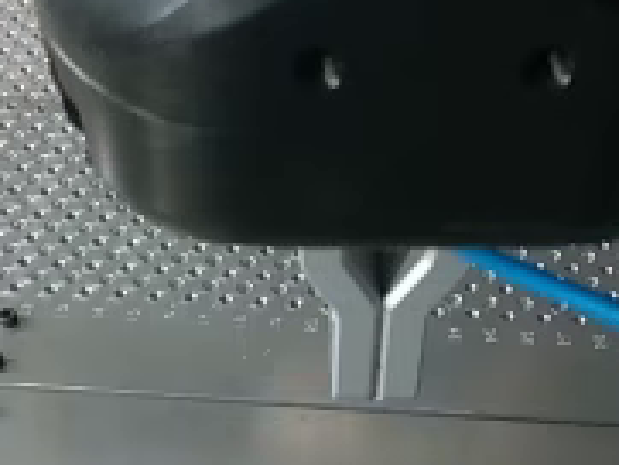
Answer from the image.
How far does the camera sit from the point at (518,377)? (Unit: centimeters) 55.3 centimeters
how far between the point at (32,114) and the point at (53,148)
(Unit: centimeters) 3.9 centimeters
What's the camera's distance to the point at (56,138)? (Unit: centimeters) 68.3 centimeters
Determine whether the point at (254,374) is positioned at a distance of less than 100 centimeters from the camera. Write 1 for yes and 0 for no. 1
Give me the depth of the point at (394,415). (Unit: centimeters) 53.2 centimeters
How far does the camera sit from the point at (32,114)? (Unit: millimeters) 699 millimeters
